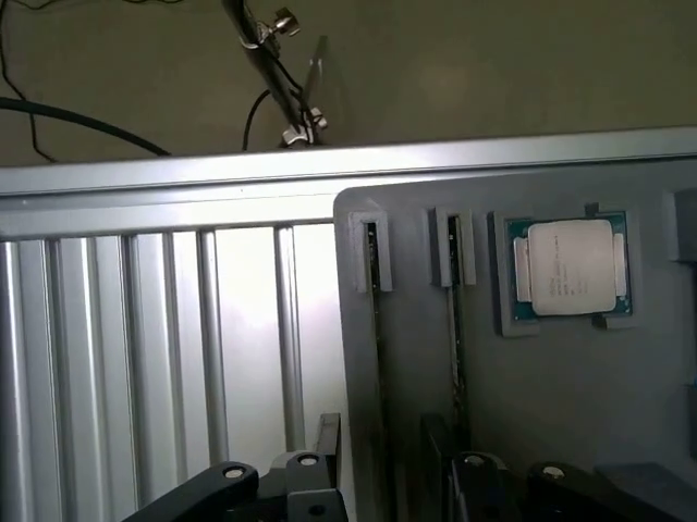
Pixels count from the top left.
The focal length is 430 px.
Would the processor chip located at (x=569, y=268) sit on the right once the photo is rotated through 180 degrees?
no

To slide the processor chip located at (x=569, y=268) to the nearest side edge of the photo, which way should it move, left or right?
right

